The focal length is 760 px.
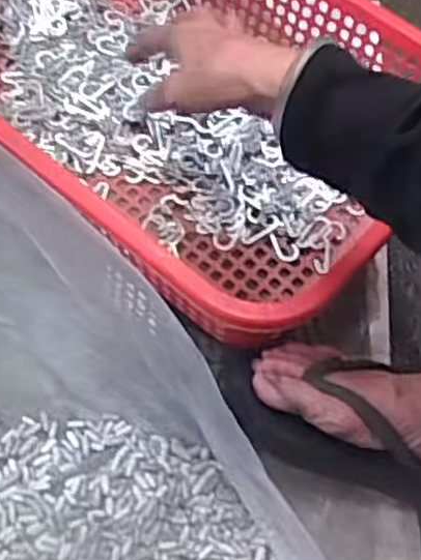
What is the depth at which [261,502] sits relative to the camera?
0.50 m

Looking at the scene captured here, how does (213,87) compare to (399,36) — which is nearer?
(213,87)

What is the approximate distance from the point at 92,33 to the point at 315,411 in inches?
16.88

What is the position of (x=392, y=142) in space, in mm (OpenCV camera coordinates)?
(89, -67, 373)

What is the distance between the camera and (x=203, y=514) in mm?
511

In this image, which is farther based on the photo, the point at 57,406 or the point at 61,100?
the point at 61,100

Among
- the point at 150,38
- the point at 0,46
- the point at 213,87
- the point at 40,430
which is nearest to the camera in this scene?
the point at 213,87

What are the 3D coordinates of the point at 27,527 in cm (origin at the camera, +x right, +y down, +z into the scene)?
(-12.0, 16.3, 49.5)

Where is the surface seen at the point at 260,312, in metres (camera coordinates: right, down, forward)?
(0.032, 0.021, 0.492)

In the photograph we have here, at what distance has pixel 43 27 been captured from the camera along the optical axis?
2.347 feet

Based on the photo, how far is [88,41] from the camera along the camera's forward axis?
71.1cm

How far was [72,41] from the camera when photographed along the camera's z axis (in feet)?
2.33

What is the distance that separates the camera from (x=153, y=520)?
50.2 centimetres

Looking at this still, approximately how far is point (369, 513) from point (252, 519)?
9.1cm

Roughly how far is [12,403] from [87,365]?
60 millimetres

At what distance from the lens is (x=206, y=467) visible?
52.4cm

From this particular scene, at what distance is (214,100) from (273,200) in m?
0.21

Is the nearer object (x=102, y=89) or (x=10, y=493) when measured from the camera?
(x=10, y=493)

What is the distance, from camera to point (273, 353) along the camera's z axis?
1.756ft

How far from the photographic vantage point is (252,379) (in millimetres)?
504

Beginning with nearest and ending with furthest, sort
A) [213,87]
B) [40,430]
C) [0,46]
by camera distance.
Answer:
1. [213,87]
2. [40,430]
3. [0,46]

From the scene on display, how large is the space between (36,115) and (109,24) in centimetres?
13.2

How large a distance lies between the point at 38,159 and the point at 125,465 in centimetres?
22.2
